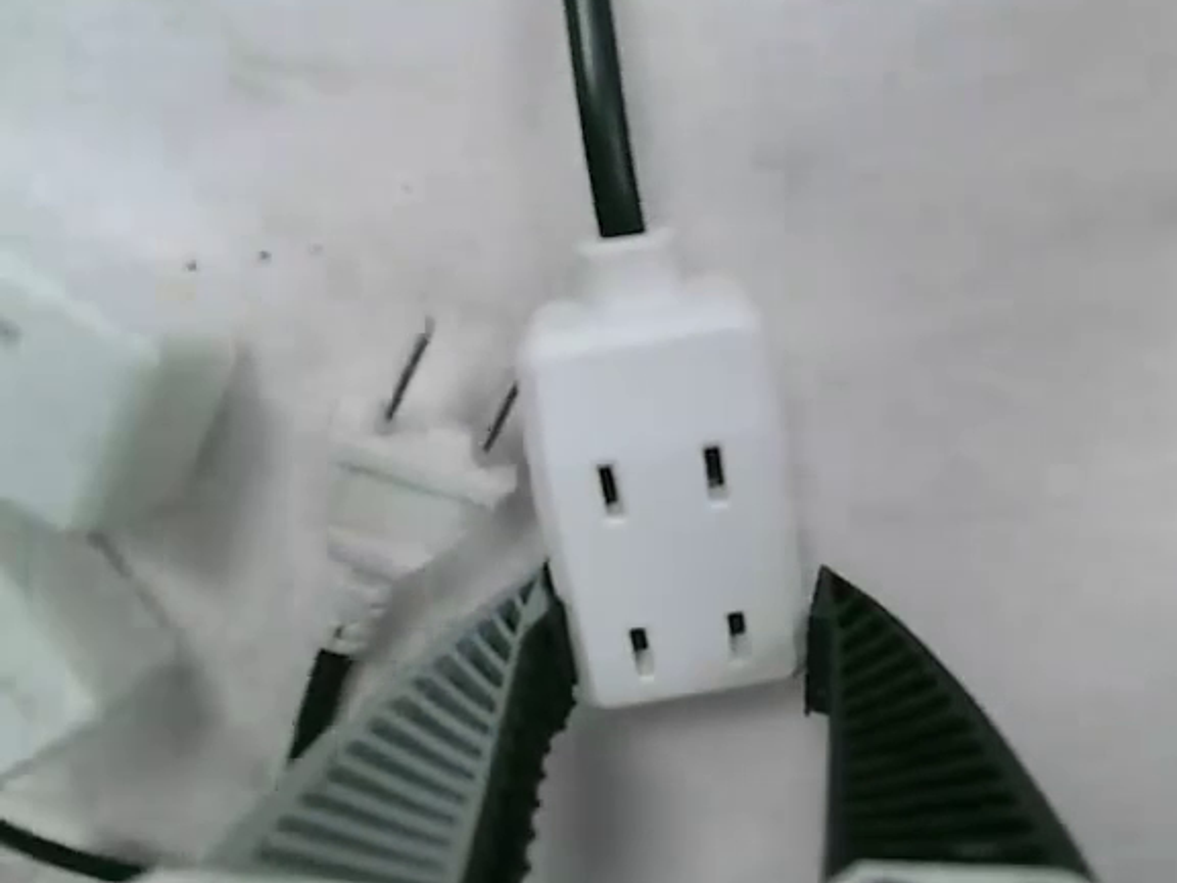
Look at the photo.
The white plug located at (650, 411) is at a depth of 107 mm.
Taking its longest dimension, the white plug located at (650, 411) measures about 59 mm.
The real-world width of the white plug located at (650, 411) is close to 30 mm.
